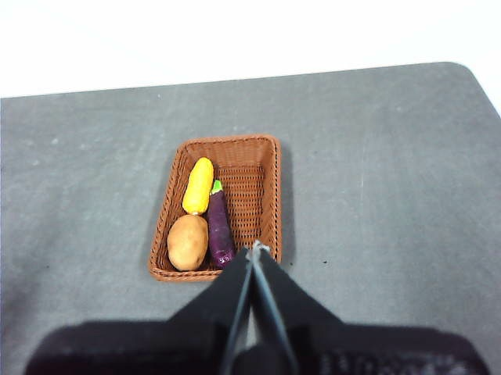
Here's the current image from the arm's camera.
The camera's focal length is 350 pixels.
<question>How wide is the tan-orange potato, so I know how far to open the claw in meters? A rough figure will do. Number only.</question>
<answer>0.06</answer>
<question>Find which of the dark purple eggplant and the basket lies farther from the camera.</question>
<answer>basket</answer>
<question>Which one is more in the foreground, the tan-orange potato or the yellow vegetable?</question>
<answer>tan-orange potato</answer>
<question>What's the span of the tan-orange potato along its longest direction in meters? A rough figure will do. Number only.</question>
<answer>0.08</answer>
